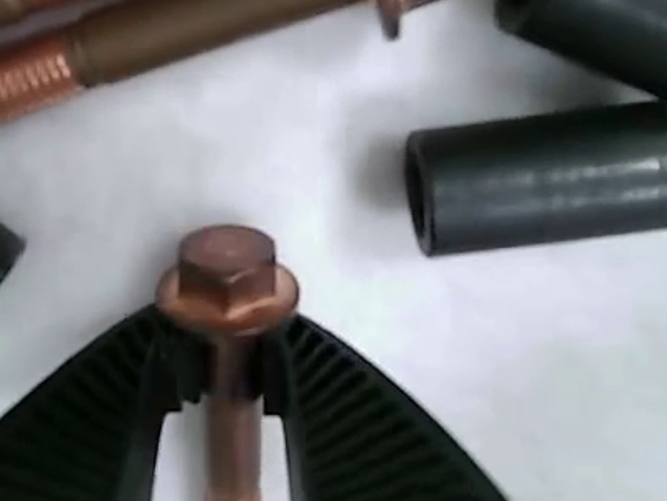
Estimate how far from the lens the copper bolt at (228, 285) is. ~4.1 inches
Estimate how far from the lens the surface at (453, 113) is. ~4.4 inches
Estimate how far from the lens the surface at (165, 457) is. ~5.2 inches
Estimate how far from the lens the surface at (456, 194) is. ~3.9 inches
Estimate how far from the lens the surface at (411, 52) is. ~4.3 inches
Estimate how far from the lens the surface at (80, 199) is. ~4.4 inches
